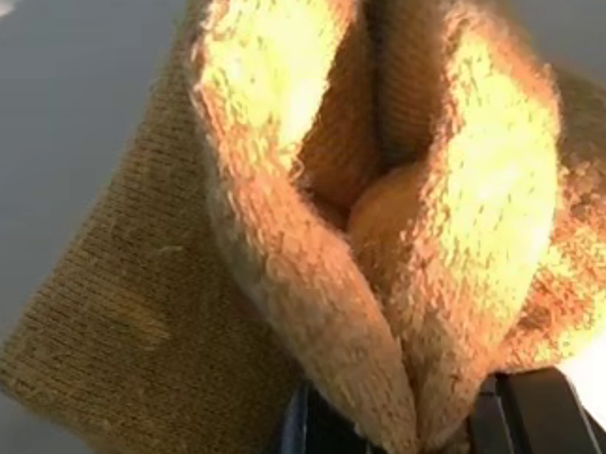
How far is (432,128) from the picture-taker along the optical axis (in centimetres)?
7.8

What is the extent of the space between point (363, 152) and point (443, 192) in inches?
0.91

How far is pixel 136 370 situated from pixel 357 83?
0.135 feet

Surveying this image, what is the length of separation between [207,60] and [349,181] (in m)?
0.027

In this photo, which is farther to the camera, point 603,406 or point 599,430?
point 603,406

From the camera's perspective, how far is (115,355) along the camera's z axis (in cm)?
8.5

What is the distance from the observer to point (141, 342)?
3.36 inches

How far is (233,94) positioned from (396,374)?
28 millimetres

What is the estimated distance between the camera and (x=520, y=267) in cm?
6.8

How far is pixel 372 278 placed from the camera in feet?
0.228

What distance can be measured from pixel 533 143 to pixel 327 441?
0.111ft

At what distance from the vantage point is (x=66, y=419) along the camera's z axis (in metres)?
0.083

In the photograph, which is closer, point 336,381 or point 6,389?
point 336,381

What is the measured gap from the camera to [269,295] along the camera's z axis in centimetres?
6.3

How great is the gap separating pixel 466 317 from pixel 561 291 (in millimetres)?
20

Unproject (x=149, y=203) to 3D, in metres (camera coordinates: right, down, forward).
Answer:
(-0.018, -0.003, 0.088)

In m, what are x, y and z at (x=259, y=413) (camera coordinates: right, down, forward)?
(-0.005, 0.022, 0.084)

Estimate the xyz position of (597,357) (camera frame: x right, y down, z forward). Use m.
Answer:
(0.039, 0.017, 0.096)

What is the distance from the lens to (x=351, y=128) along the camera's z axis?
0.086m

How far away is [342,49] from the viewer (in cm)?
8.2
